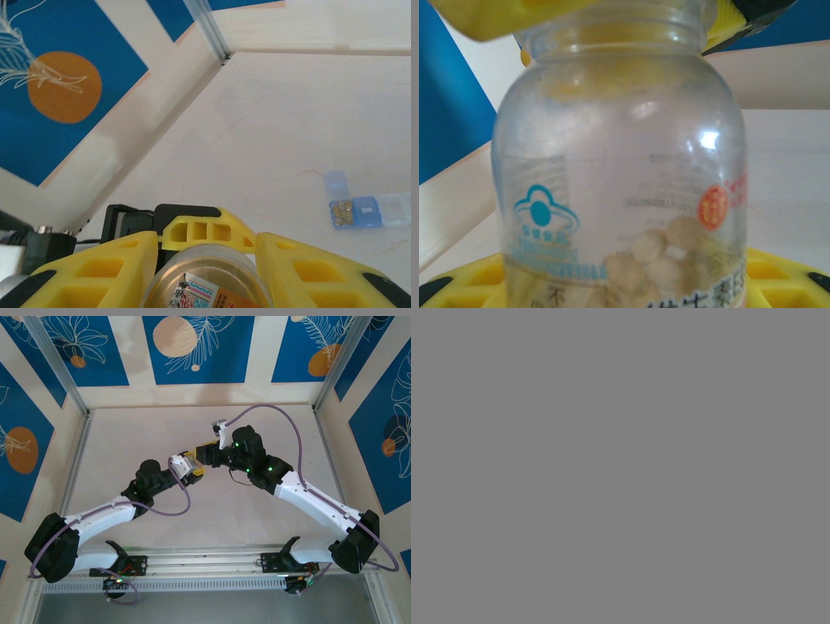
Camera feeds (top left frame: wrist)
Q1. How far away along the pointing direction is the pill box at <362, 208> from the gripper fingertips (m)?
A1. 0.196 m

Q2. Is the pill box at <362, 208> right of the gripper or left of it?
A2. right

